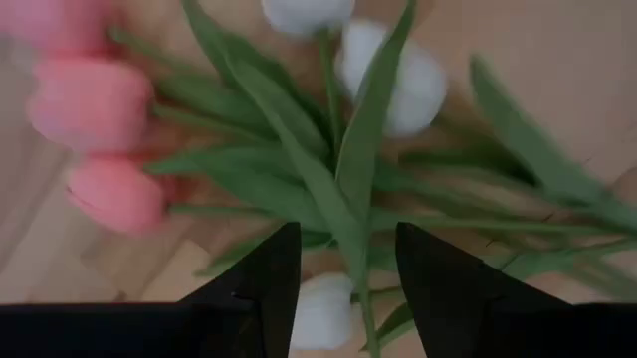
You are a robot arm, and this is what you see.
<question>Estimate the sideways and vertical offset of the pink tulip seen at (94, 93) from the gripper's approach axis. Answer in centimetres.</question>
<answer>Move 9.8 centimetres left and 4.5 centimetres up.</answer>
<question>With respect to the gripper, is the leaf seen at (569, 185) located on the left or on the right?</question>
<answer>Looks like right.</answer>
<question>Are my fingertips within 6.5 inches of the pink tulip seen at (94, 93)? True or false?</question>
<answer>true</answer>
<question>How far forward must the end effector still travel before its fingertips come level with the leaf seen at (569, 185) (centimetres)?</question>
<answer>About 2.6 centimetres along the axis.</answer>
